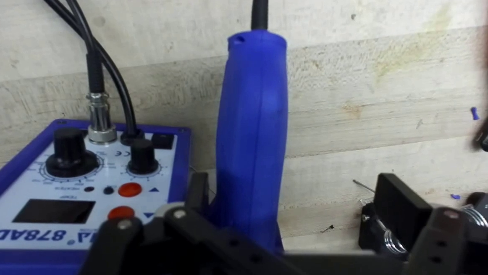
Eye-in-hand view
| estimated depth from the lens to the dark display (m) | 0.147 |
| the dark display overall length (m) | 0.031 |
